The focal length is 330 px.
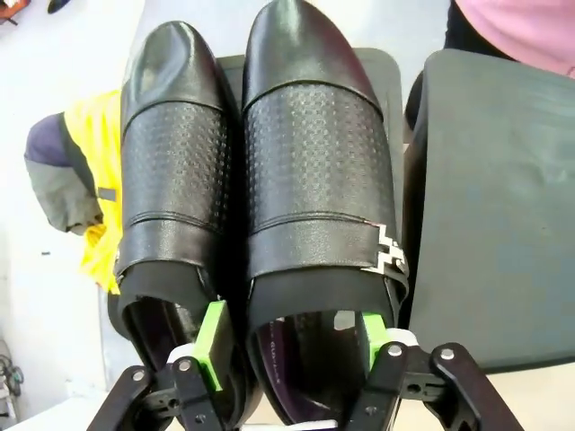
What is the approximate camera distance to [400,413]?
287 millimetres

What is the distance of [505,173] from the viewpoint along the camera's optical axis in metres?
0.20

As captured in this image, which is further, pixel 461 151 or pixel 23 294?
pixel 23 294

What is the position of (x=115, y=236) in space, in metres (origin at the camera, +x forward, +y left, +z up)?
(0.674, 0.395, -0.037)

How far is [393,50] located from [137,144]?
4.369 ft

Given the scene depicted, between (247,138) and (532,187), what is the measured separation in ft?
0.67

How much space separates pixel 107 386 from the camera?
1.33 meters

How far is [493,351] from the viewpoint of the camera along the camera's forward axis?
219 mm

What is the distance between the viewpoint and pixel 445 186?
0.20m

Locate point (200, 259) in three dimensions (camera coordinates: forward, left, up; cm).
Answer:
(15.1, 4.2, -1.9)

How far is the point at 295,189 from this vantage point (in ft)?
0.47

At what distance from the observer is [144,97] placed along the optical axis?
0.596 feet

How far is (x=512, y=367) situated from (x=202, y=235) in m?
0.28

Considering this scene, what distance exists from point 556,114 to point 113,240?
2.642ft

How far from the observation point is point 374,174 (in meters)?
0.15

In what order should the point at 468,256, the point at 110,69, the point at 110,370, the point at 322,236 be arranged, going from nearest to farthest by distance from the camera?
the point at 322,236, the point at 468,256, the point at 110,370, the point at 110,69

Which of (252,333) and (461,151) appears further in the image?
(461,151)

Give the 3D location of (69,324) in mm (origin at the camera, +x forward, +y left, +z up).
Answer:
(1389, 1156, -551)

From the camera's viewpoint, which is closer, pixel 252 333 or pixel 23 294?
pixel 252 333

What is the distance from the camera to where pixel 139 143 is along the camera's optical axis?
0.18 m

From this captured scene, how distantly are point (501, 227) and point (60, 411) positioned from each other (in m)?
1.86

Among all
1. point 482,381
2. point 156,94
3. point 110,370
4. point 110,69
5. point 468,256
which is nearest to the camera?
point 482,381

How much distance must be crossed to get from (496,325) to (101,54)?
205.8 centimetres
